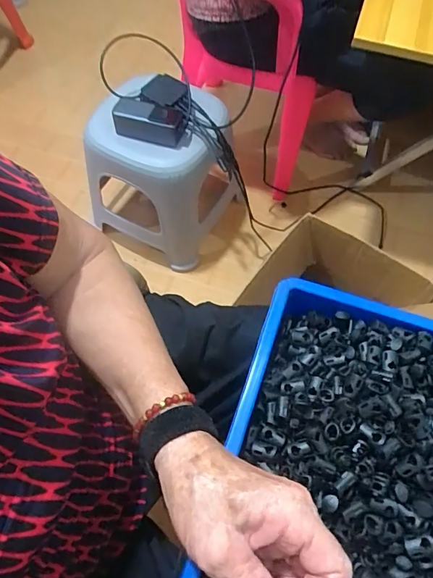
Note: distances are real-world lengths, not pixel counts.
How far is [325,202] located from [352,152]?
225mm

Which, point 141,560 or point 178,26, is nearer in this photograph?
point 141,560

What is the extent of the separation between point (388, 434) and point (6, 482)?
10.87 inches

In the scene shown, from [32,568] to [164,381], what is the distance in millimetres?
181

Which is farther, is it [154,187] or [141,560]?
[154,187]

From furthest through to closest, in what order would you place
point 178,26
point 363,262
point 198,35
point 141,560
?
point 178,26 > point 198,35 > point 363,262 > point 141,560

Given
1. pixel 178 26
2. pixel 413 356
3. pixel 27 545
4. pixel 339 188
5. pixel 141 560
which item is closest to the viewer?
pixel 27 545

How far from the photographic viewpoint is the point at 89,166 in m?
0.932

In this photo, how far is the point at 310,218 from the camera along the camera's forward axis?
0.835 meters

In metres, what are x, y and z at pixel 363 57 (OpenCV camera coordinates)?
(0.280, -0.441, 0.816)

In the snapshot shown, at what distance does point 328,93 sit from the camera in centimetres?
103.6

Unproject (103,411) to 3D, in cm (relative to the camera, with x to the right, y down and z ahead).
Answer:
(-10.7, 11.7, 40.7)

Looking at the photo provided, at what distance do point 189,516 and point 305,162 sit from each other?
116.5 centimetres

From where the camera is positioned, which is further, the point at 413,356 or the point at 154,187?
the point at 154,187

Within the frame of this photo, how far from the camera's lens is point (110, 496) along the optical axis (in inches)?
15.71

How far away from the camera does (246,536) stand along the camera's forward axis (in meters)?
0.255

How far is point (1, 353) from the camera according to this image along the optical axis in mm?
283

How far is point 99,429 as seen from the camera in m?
0.395

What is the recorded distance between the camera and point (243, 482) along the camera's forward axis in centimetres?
26.2

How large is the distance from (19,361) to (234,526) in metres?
0.175

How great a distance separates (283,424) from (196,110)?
0.690m

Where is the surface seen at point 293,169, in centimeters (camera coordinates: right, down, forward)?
(23.1, -35.9, 128.4)

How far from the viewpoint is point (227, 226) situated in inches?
44.63
